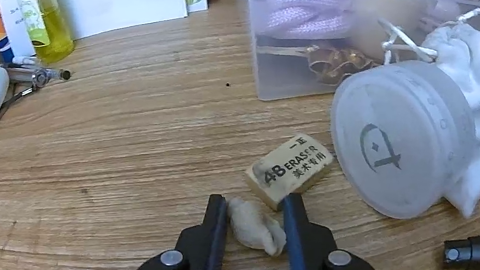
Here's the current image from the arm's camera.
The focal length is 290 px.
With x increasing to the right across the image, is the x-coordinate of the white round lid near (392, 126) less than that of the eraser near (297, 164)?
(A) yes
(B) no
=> B
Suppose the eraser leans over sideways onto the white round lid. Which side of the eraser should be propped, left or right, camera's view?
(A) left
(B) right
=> B
